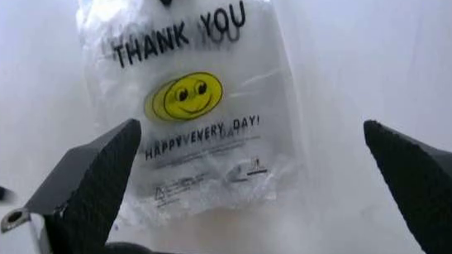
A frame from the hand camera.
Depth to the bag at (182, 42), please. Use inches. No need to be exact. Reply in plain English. Measured from the camera, the bag at (182, 42) is 18 in away.
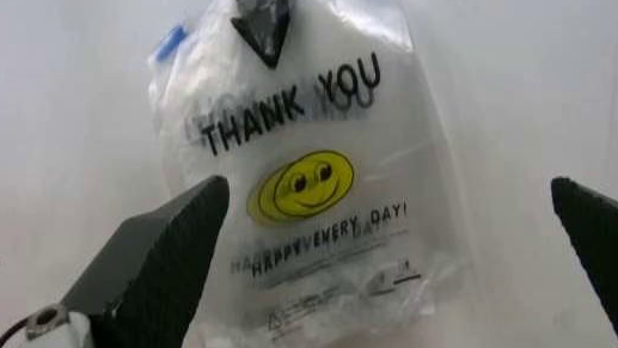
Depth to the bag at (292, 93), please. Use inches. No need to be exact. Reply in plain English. Measured from the camera, the bag at (292, 93) is 19 in away.
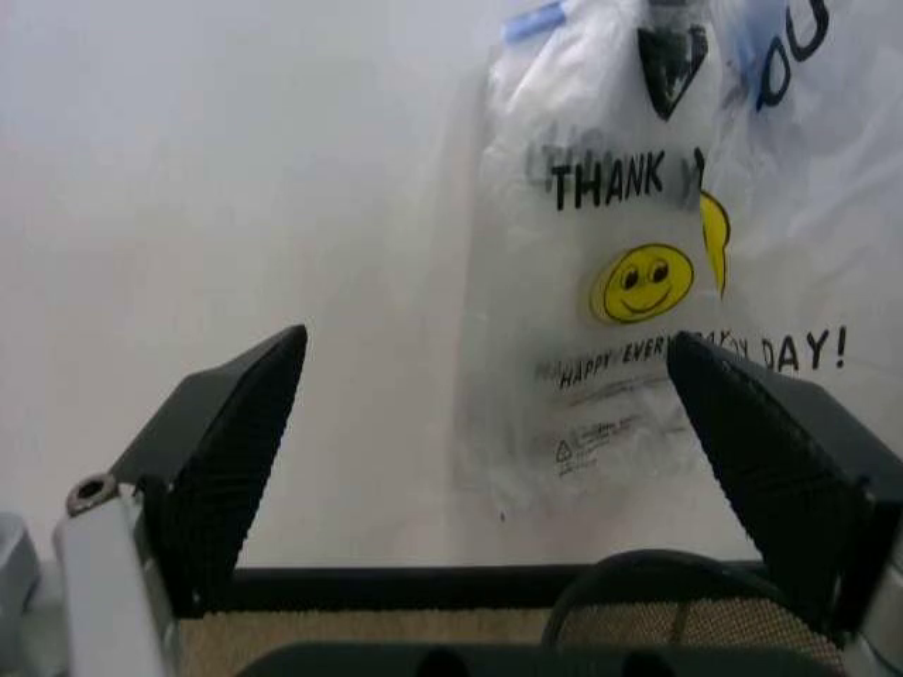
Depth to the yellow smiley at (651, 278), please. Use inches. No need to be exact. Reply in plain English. Measured from the camera, the yellow smiley at (651, 278) is 19 in away.
